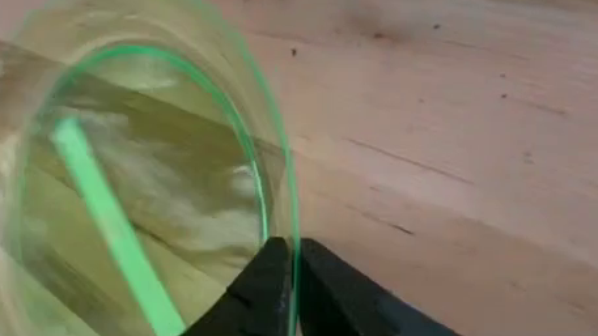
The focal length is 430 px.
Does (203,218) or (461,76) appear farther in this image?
(203,218)

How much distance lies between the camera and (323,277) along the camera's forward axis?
8.4 cm

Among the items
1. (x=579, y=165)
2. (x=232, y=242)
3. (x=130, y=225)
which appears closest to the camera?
(x=579, y=165)

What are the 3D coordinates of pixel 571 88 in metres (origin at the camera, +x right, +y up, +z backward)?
(0.046, 0.013, -0.076)

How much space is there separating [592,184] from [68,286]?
0.573 feet

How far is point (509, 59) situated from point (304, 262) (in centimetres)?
5.5

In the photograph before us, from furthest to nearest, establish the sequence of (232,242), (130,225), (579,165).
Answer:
(130,225)
(232,242)
(579,165)

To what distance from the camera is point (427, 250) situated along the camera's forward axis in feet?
0.279

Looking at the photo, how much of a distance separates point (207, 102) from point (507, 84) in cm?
8.0

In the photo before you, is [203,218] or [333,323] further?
[203,218]

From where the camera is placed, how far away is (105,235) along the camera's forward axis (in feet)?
0.494

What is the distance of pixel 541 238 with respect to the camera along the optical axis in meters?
0.077

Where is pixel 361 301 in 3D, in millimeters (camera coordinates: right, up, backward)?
(10, -22, -72)

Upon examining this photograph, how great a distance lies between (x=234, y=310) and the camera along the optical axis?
0.066m

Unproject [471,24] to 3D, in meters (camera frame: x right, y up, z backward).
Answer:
(0.032, 0.027, -0.082)

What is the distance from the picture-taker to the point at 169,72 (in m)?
0.133

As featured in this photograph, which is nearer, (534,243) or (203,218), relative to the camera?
(534,243)

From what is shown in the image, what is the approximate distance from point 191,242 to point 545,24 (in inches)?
4.12

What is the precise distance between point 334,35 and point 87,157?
0.360ft

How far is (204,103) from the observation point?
12.7 cm

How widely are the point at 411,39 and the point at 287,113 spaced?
30 millimetres

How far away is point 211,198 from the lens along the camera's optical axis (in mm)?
127

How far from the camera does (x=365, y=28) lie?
9.0 cm
